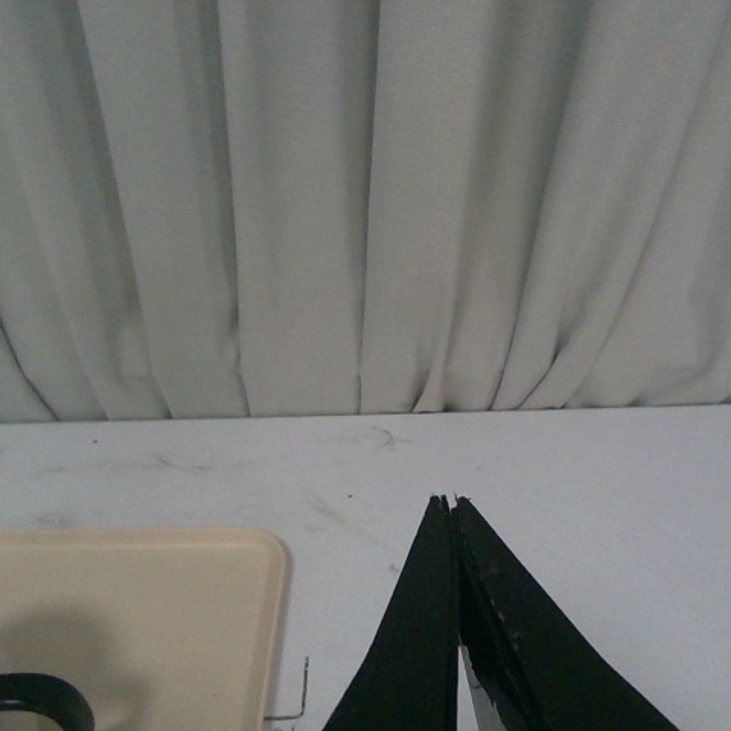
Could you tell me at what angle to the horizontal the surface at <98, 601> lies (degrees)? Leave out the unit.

2

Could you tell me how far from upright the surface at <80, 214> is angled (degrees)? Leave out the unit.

6

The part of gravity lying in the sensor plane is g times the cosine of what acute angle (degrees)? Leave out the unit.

32

